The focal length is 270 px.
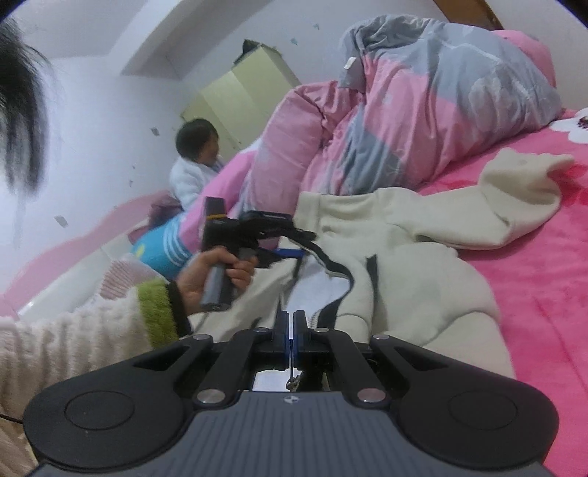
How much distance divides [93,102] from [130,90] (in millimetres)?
483

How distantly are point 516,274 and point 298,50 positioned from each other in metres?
2.782

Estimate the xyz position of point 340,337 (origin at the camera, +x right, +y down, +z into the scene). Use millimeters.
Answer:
(18, 32, 97)

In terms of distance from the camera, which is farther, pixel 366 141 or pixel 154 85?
pixel 154 85

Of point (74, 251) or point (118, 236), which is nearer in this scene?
point (74, 251)

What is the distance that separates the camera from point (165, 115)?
7.087ft

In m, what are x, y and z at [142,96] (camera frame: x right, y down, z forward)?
(-1.389, -1.451, 1.975)

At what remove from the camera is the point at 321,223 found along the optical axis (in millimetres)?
539

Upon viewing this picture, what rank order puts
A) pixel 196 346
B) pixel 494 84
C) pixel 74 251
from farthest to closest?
pixel 74 251
pixel 494 84
pixel 196 346

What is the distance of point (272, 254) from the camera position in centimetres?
45.6

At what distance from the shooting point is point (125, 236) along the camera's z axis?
53.69 inches

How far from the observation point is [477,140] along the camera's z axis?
0.400m

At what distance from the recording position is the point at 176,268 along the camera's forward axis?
2.724ft

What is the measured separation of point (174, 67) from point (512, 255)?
357.1 cm

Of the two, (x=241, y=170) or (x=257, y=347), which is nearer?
(x=257, y=347)

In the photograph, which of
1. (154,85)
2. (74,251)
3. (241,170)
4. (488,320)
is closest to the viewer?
(488,320)

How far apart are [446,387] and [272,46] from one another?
2.981m

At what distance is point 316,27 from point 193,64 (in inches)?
56.40

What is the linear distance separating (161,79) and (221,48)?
2.362 feet

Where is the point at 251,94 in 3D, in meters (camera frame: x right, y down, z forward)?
(-0.350, -1.361, 2.067)

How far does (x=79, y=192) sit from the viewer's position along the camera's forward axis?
4.172ft

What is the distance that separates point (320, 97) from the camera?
0.622 m

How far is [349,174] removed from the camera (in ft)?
1.696
